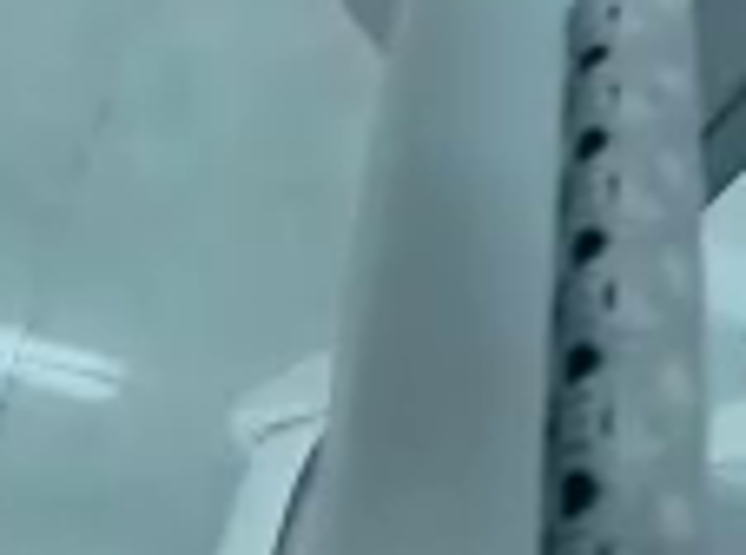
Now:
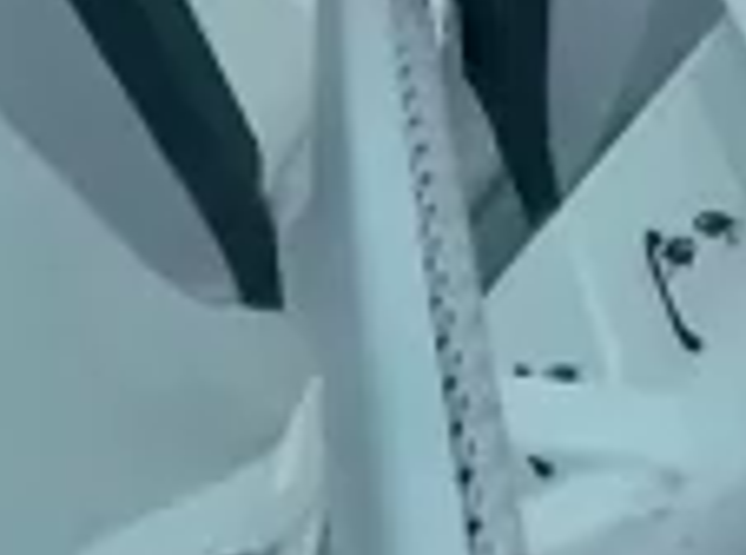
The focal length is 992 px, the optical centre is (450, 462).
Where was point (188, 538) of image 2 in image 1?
hidden
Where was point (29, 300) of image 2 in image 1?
[262, 146]
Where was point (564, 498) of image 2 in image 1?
out of view
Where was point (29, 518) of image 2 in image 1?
[234, 359]
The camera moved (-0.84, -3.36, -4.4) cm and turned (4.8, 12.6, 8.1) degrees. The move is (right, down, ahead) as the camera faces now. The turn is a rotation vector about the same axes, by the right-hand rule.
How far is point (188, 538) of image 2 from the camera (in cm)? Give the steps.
Same point in image 1: hidden, so can't triangulate
Depth ≈ 55.6 cm
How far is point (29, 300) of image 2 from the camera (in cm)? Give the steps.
Same point in image 1: (262, 146)
Lens distortion: too large to triangulate
Depth ≈ 106.7 cm
